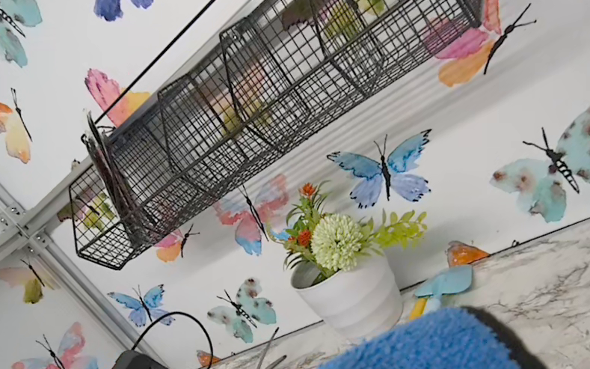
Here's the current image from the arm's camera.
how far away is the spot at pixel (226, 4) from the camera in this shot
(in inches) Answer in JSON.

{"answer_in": 26.0}

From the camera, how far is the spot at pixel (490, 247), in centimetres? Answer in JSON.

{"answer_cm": 67.2}

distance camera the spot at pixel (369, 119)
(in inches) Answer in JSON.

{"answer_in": 26.0}

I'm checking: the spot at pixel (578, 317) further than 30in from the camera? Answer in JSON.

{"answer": false}

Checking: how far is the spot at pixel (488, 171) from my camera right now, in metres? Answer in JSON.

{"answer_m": 0.636}

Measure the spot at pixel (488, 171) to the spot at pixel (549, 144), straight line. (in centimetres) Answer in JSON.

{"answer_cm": 7.2}

